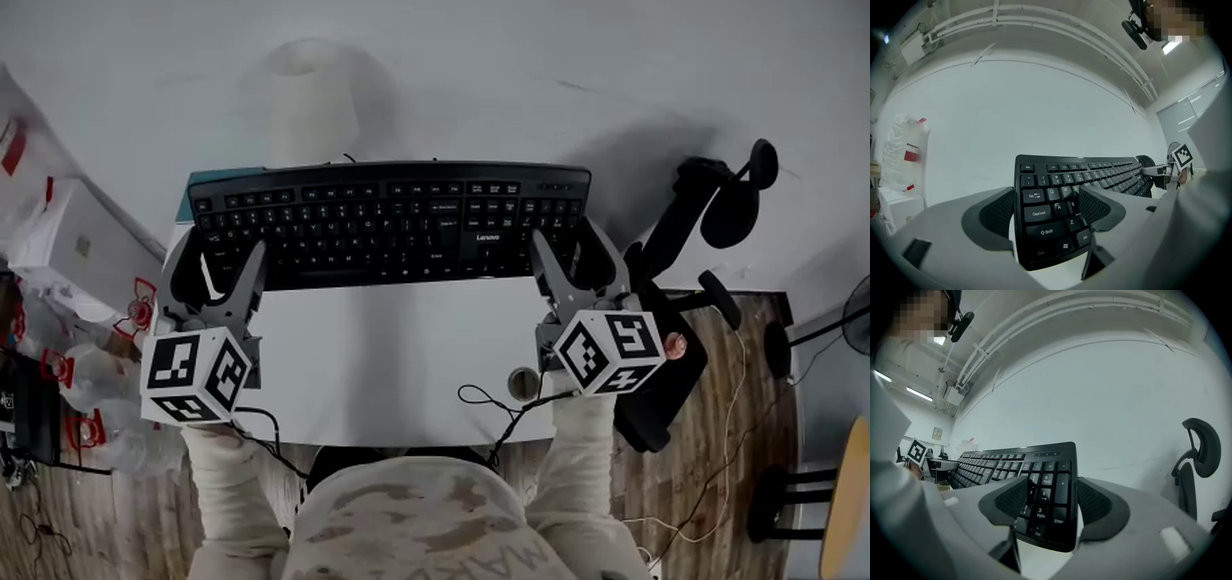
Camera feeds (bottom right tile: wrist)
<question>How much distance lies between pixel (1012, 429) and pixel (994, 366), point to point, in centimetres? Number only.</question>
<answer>229.0</answer>
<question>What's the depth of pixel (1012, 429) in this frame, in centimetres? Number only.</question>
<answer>68.4</answer>
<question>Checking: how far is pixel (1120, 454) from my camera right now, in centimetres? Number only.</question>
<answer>35.1</answer>
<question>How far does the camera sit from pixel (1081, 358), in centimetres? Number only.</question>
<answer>59.5</answer>
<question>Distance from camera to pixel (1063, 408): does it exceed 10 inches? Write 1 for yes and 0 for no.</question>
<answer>1</answer>
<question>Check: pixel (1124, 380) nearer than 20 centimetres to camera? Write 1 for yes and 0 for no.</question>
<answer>0</answer>
